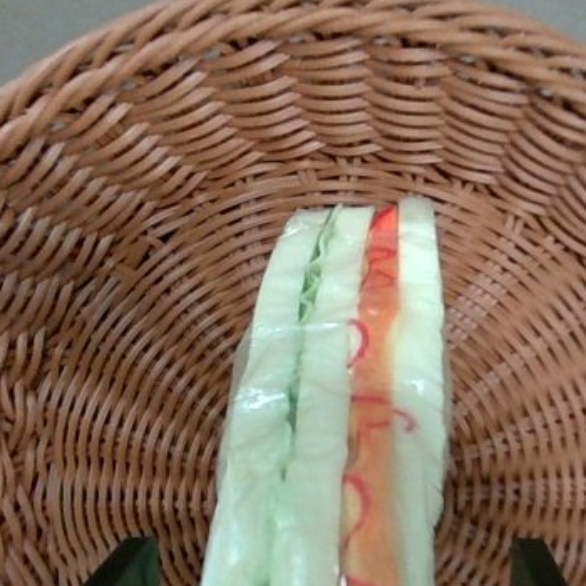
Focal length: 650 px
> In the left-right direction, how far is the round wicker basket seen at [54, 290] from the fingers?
Left 9.9 cm
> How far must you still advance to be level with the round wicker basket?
About 6.4 cm
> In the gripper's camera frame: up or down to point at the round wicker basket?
Up
